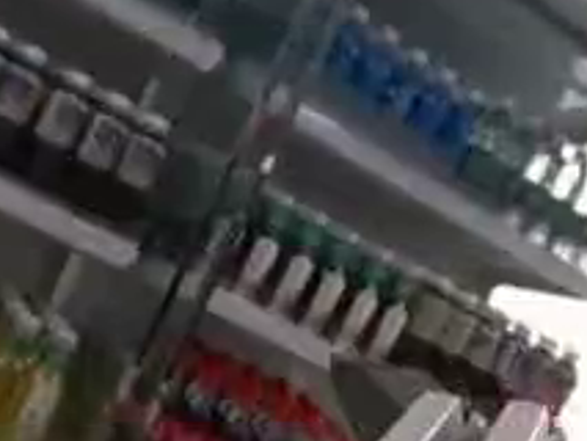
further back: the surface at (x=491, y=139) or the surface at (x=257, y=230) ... the surface at (x=491, y=139)
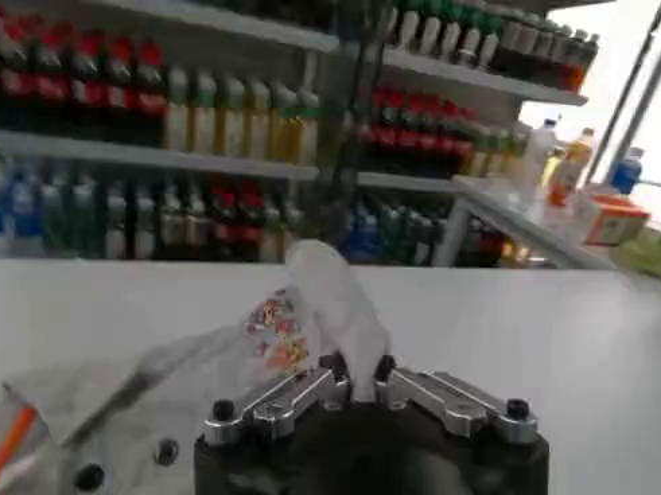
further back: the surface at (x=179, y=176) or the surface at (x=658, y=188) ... the surface at (x=658, y=188)
